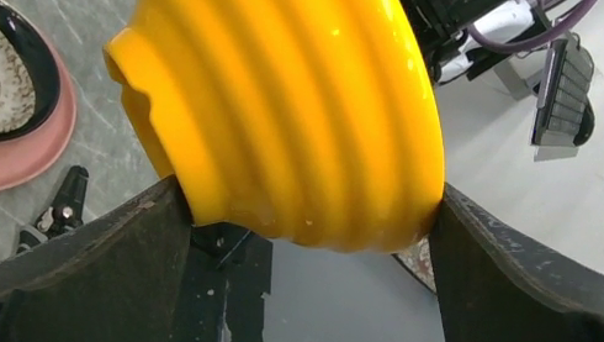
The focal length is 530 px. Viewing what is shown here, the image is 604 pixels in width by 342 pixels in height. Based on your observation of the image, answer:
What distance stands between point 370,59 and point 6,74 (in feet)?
1.396

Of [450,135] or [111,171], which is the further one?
[450,135]

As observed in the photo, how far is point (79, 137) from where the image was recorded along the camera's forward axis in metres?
0.500

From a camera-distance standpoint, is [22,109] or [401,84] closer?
[401,84]

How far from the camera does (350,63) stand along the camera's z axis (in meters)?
0.106

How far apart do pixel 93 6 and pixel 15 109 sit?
0.673 feet

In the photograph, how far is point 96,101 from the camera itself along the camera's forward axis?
1.751 feet

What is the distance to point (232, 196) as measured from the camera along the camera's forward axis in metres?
0.130

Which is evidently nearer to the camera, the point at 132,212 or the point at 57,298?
the point at 57,298

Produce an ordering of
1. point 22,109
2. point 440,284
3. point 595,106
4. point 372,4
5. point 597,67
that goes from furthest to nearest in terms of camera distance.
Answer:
point 595,106, point 597,67, point 22,109, point 440,284, point 372,4

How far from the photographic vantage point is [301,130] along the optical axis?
11.2 cm

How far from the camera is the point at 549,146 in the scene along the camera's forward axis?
0.746m

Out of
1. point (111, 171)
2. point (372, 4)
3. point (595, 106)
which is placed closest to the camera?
point (372, 4)

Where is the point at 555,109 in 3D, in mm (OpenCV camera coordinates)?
(350, -85, 709)

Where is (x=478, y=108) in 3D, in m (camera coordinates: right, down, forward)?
(0.401, -0.142, 1.174)

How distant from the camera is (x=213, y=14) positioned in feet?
0.368

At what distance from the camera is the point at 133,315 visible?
0.107m

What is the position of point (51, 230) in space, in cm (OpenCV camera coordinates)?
(-19.4, 4.5, 42.8)

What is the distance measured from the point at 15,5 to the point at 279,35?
1.652 feet

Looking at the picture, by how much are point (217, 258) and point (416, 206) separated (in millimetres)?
450

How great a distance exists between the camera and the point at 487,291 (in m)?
0.092

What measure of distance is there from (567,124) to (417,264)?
13.04 inches

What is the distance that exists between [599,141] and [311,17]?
1.423m
